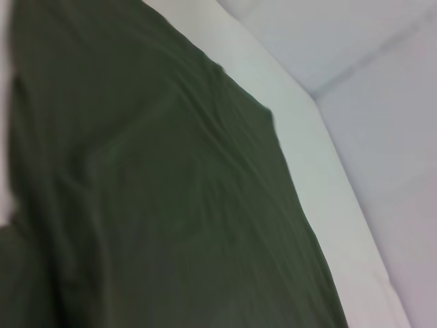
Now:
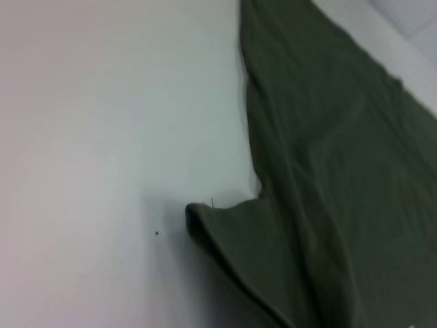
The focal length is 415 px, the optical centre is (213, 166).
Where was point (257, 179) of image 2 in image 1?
[12, 199]
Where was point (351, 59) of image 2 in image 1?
[167, 48]
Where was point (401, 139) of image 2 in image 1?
[213, 129]
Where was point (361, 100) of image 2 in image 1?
[172, 92]
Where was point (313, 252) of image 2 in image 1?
[68, 277]
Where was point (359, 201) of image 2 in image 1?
[150, 203]
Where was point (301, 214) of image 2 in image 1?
[56, 236]
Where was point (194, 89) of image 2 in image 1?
out of view
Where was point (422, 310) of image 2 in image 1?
[207, 305]
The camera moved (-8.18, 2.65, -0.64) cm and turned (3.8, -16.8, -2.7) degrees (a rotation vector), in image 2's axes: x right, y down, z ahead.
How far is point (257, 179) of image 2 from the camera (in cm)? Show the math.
In image 1: (12, 199)
Lens distortion: small
Without the rotation = (12, 199) rotated by (-3.8, 16.8, 2.7) degrees = (144, 217)
Disparity in x = 144 − 257 = -113 px
Pixels from centre = 144 − 213 = -69 px
Depth = (focal length × move right − pixels from centre × move ahead) ÷ disparity = (415 × (-8.18) − (-69) × (-0.64)) ÷ (-113) = (-3394.7 − 44.16) ÷ (-113) = -3438.86 ÷ (-113) = 30.4 cm
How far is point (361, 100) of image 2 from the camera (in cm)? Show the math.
In image 1: (172, 92)
Lens distortion: small
Without the rotation = (172, 92) rotated by (-3.8, 16.8, 2.7) degrees = (298, 120)
Disparity in x = 298 − 361 = -63 px
Pixels from centre = 298 − 213 = 85 px
Depth = (focal length × move right − pixels from centre × move ahead) ÷ disparity = (415 × (-8.18) − 85 × (-0.64)) ÷ (-63) = (-3394.7 − (-54.4)) ÷ (-63) = -3340.3 ÷ (-63) = 53.0 cm
